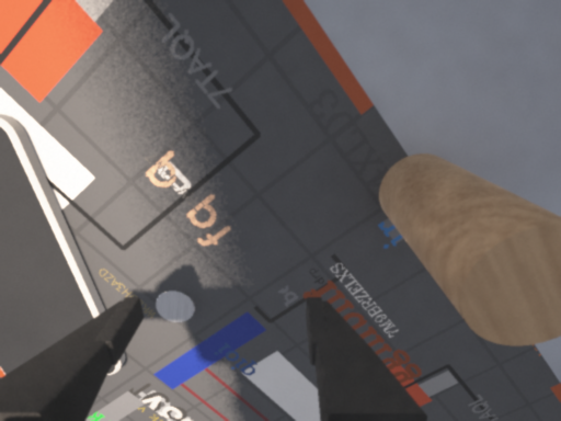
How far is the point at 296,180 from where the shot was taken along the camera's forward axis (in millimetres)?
141

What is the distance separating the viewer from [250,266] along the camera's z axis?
0.518ft

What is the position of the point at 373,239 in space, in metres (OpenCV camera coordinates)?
(0.044, 0.014, 0.151)

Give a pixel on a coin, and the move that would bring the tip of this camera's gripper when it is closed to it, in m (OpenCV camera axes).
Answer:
[175, 305], offset (-0.034, 0.015, 0.052)

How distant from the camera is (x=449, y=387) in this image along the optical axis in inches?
7.32

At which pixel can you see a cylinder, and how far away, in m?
(480,247), 0.073 m

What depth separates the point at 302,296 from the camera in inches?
6.46

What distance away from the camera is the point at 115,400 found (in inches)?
7.72

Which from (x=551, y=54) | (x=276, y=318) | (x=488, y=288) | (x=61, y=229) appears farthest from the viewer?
(x=276, y=318)

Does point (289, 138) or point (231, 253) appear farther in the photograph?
point (231, 253)

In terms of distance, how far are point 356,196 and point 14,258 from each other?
0.16 meters

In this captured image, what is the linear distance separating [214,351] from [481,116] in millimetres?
175

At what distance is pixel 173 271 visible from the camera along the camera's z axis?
0.524ft

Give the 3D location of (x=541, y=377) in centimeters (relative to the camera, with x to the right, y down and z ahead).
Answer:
(14.9, 9.5, 18.2)

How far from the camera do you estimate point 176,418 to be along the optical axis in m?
0.20

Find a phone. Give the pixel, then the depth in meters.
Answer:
(36, 259), 0.149 meters

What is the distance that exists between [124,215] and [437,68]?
148mm

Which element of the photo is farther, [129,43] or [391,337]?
[391,337]

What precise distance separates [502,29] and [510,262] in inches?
3.79

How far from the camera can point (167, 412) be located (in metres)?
0.20
